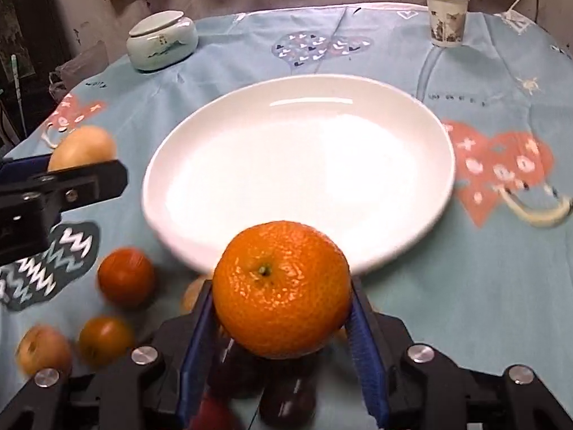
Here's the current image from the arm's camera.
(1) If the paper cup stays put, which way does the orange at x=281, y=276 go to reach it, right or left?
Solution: right
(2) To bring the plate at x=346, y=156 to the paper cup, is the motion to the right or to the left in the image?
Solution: right
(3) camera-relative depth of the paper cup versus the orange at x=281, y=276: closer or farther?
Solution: farther
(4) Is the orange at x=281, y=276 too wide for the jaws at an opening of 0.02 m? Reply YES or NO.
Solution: YES
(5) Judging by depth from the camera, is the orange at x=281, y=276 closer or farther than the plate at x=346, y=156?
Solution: closer
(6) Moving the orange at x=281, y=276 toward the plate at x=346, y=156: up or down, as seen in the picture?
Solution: up
